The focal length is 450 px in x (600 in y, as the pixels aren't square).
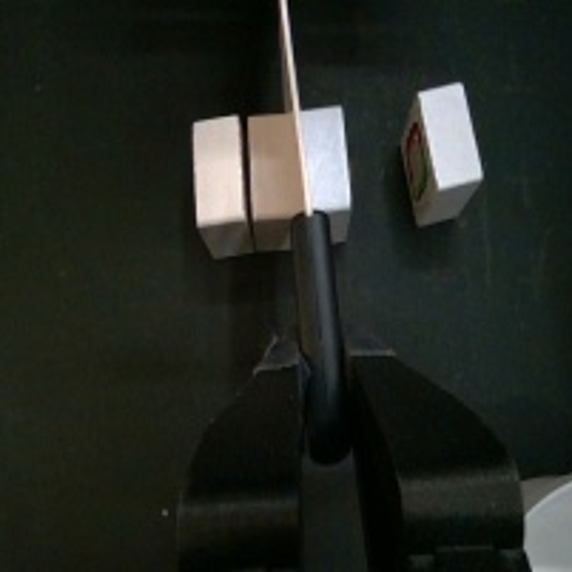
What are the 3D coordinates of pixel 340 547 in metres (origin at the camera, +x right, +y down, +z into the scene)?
(0.025, 0.089, 0.199)

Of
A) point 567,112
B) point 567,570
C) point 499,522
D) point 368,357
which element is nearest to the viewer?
point 499,522

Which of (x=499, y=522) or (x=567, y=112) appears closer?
(x=499, y=522)

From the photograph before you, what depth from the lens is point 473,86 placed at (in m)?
0.248

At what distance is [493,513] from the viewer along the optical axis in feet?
0.229

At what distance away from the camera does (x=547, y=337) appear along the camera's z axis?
0.216 meters

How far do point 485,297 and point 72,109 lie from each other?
235 mm

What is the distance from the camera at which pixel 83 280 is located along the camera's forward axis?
0.232 meters

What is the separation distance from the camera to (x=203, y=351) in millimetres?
221

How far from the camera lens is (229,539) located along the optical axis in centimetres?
7.1

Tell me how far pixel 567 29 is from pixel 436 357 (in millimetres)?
170

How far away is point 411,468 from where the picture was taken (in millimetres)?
72

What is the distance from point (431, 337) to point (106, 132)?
19.2 centimetres

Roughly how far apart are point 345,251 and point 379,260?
1.8 centimetres

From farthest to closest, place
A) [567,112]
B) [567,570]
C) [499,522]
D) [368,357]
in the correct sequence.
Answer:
[567,112]
[567,570]
[368,357]
[499,522]

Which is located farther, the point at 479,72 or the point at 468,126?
the point at 479,72

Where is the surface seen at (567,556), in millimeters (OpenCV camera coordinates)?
(129, 93, 196)

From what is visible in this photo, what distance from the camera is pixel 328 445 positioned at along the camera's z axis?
4.56 inches

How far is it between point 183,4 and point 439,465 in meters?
0.258

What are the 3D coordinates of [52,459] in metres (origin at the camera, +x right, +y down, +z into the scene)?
(-0.110, 0.062, 0.213)

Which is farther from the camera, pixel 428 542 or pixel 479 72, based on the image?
pixel 479 72

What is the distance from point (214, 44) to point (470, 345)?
0.188m

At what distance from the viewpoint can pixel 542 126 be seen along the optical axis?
241mm
